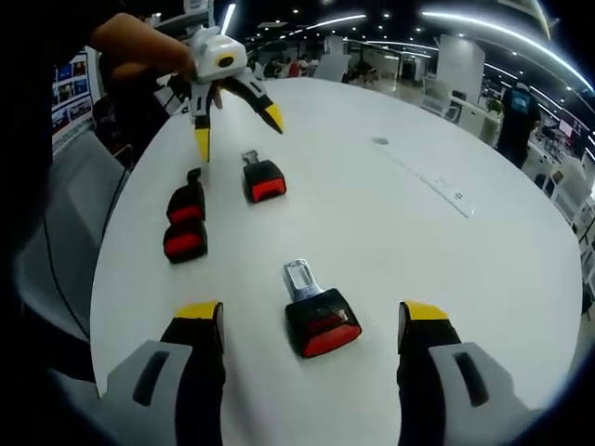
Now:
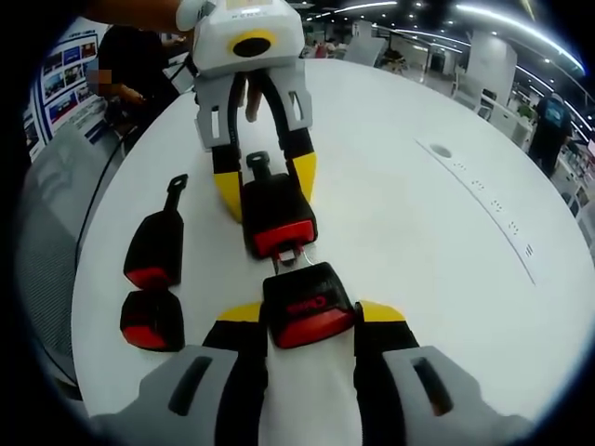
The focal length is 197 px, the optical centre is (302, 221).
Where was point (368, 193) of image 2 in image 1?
[319, 168]
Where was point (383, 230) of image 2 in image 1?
[327, 184]
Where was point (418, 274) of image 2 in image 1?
[350, 202]
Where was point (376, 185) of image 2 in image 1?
[325, 163]
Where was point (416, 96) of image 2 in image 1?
[373, 104]
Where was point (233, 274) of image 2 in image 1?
[239, 210]
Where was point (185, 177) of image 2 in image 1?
[198, 169]
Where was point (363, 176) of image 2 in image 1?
[317, 159]
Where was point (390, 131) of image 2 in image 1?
[341, 132]
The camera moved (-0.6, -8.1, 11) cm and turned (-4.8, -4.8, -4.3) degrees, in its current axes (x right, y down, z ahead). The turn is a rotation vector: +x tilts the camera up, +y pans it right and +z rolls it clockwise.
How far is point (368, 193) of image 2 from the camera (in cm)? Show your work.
Match in image 1: (319, 168)
Lens distortion: small
Corrected for the turn = (319, 168) rotated by (4.8, 4.8, 4.3) degrees = (341, 151)
Disparity in y = 151 − 193 = -42 px
Pixels from centre = 151 − 221 = -70 px
Depth = (focal length × move down − pixels from centre × move ahead) / disparity = (197 × (-8.1) − (-70) × 11) / (-42) = (-1595.7 − (-770)) / (-42) = -825.7 / (-42) = 19.7 cm
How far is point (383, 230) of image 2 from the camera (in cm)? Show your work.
Match in image 1: (327, 184)
Lens distortion: small
Corrected for the turn = (327, 184) rotated by (4.8, 4.8, 4.3) degrees = (348, 169)
Disparity in y = 169 − 230 = -61 px
Pixels from centre = 169 − 221 = -52 px
Depth = (focal length × move down − pixels from centre × move ahead) / disparity = (197 × (-8.1) − (-52) × 11) / (-61) = (-1595.7 − (-572)) / (-61) = -1023.7 / (-61) = 16.8 cm
